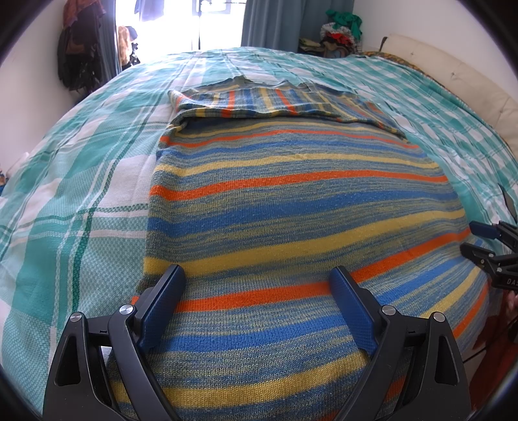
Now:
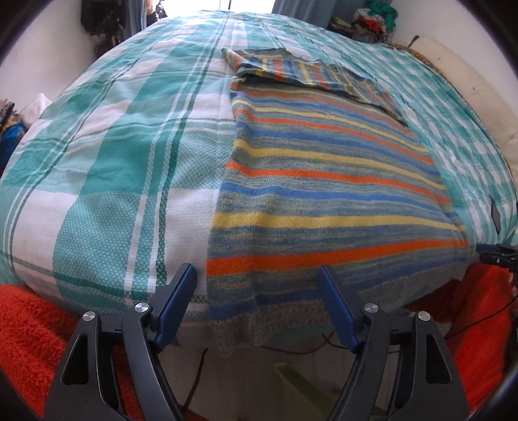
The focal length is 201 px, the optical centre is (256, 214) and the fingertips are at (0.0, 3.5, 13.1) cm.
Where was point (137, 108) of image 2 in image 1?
[65, 189]
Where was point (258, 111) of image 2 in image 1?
[187, 176]
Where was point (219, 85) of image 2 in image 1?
[152, 141]
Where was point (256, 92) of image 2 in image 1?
[197, 141]
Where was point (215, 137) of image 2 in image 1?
[122, 246]
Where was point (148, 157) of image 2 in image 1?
[55, 275]
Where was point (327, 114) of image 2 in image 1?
[296, 152]
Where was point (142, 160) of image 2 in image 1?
[50, 278]
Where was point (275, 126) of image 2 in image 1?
[206, 203]
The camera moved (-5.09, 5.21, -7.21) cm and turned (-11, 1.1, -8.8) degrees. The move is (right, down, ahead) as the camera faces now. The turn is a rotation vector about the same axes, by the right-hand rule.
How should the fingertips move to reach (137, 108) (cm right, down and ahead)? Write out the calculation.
Match in image 1: (65, 189)
Lens distortion: too large to triangulate
Depth ≈ 19.4 cm
Right of the camera ≈ -15.1 cm
Down from the camera ≈ -13.4 cm
From the fingertips = (right, down, depth) - fingertips = (-15.1, -13.4, 19.4) - (0.0, 3.5, 13.1) = (-15.1, -16.9, 6.3) cm
Between the fingers? no
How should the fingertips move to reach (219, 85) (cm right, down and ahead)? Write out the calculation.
Match in image 1: (152, 141)
Lens distortion: too large to triangulate
Depth ≈ 24.1 cm
Right of the camera ≈ -5.2 cm
Down from the camera ≈ -18.5 cm
From the fingertips = (right, down, depth) - fingertips = (-5.2, -18.5, 24.1) - (0.0, 3.5, 13.1) = (-5.2, -22.0, 11.0) cm
Between the fingers? no
